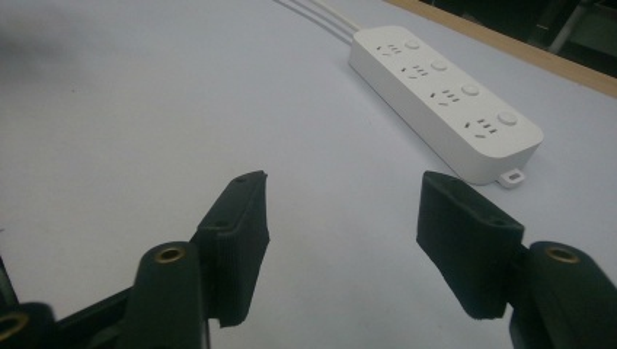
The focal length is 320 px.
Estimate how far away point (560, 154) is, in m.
0.27
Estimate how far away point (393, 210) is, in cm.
22.5
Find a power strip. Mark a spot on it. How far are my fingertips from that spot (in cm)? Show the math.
Where the fingertips would meet: at (333, 192), depth ≈ 11.2 cm
Power strip: at (479, 134), depth ≈ 23.7 cm
Forward = object depth - fingertip depth = 23.7 - 11.2 = 12.5 cm
Right of the fingertips ≈ 12.0 cm
Down from the fingertips ≈ -3.6 cm
Straight-line distance = sqrt(forward^2 + right^2 + down^2) = sqrt(12.5^2 + 12.0^2 + (-3.6)^2) = 17.7 cm
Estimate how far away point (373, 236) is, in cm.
21.0
